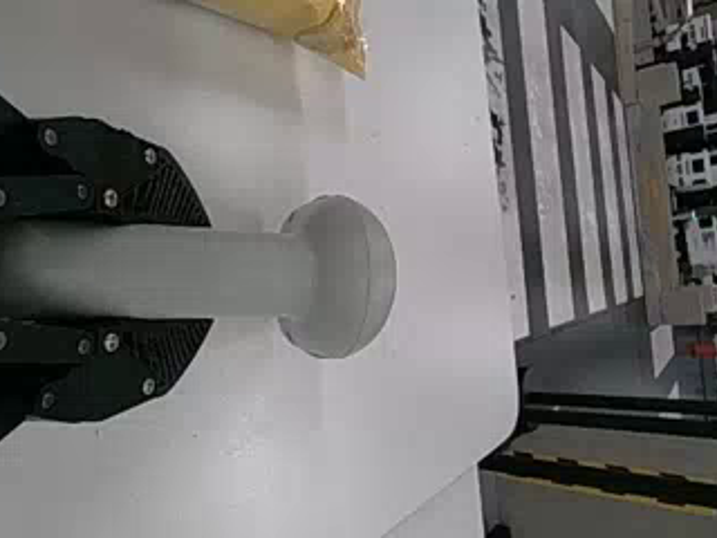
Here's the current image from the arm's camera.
| further back: the spot at pixel column 348, row 505 or the yellow bag at pixel column 328, row 25 | The spot at pixel column 348, row 505. |
| more distant of the spot at pixel column 505, row 514 / the spot at pixel column 388, row 346 | The spot at pixel column 505, row 514. |
| Euclidean distance the spot at pixel column 348, row 505 to the yellow bag at pixel column 328, row 25 | 0.272 m. |
